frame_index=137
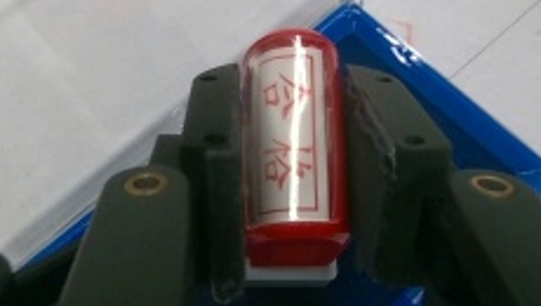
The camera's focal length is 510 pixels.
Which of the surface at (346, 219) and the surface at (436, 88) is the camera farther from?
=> the surface at (436, 88)
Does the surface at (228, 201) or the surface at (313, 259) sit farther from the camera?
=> the surface at (313, 259)
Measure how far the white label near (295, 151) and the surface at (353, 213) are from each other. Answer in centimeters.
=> 1.7 cm
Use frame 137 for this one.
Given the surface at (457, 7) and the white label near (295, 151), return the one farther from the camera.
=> the surface at (457, 7)
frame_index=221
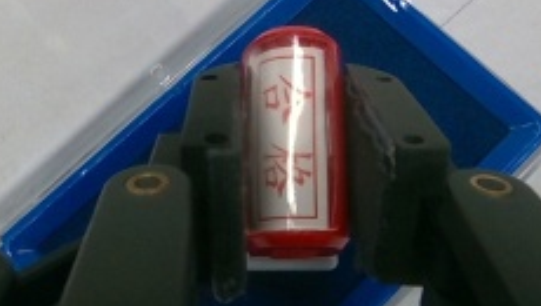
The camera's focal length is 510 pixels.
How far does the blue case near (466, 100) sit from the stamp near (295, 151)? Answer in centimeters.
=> 6.6 cm
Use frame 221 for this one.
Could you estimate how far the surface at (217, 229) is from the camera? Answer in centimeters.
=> 8.6 cm
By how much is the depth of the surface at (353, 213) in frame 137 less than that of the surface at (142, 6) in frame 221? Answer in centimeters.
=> 6.8 cm
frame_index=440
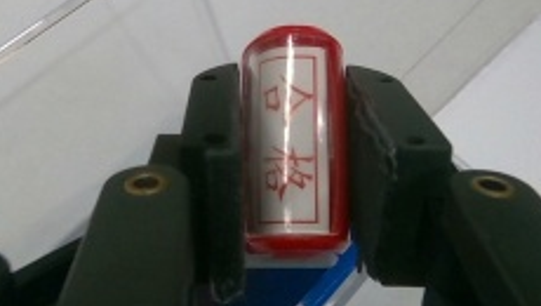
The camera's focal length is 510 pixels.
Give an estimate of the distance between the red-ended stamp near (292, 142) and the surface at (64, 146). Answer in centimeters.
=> 16.8 cm
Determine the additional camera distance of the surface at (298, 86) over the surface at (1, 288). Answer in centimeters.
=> 4.5 cm
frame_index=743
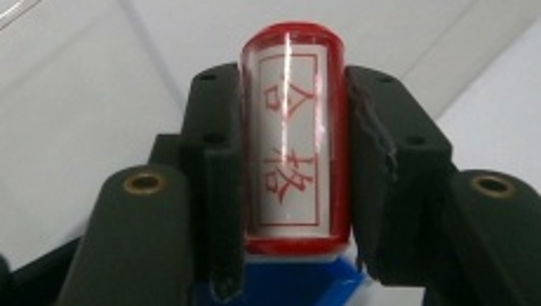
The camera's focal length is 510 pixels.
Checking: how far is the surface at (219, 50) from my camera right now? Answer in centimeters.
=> 24.6 cm
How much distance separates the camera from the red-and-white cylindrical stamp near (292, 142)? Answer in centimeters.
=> 10.3 cm
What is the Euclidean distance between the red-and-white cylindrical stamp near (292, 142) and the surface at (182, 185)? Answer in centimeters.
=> 3.0 cm
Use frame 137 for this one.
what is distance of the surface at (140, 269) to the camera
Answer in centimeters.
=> 6.2 cm
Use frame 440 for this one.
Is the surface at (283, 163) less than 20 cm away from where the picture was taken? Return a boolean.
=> true
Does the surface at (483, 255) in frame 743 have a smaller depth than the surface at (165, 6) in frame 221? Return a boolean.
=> true
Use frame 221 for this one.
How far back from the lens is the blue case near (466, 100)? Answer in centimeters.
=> 14.3 cm
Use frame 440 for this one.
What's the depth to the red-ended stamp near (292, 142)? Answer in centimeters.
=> 10.3 cm
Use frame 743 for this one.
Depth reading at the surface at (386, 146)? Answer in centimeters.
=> 8.6 cm
